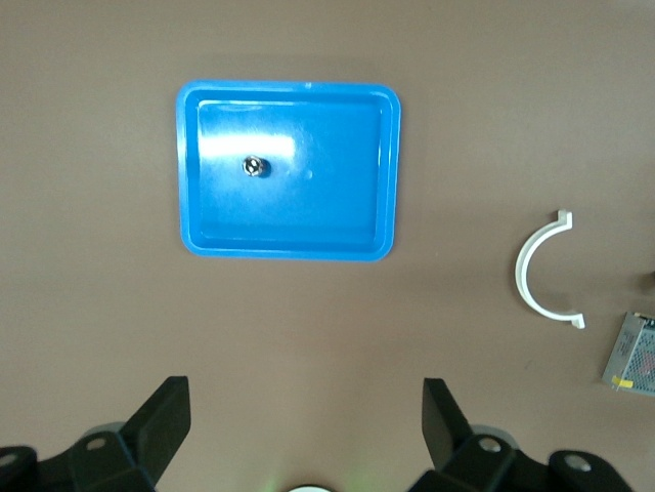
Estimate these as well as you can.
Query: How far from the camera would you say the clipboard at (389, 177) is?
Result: No clipboard in view, so I can't say.
